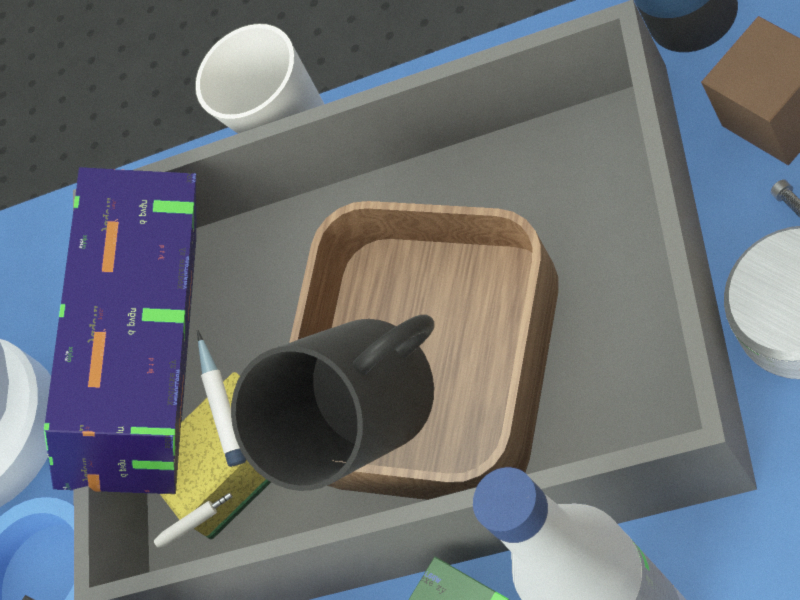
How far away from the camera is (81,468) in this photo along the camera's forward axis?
3.435ft

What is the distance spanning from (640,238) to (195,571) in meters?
0.338

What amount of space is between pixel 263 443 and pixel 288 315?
0.187 m

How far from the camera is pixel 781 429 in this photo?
981 millimetres

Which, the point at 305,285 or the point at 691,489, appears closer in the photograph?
the point at 691,489

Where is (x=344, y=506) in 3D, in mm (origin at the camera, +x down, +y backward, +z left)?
(128, -1070, 34)

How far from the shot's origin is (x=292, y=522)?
1080 mm

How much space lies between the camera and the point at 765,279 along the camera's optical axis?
3.234 ft

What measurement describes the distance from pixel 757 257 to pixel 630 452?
0.489 feet

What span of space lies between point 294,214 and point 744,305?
0.341 m

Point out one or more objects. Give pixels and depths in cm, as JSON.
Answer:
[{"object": "mug", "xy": [317, 408], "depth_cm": 104.6}, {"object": "box", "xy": [123, 333], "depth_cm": 105.6}]

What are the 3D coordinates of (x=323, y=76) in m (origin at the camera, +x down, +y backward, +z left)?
(-0.269, -2.079, 0.092)

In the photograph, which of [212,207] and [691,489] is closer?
[691,489]

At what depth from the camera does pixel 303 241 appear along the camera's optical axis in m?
1.172

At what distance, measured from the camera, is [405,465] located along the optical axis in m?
1.040

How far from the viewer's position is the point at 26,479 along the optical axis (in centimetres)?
117.1

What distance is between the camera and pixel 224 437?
1.058 meters

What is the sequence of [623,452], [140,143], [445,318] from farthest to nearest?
[140,143] → [445,318] → [623,452]
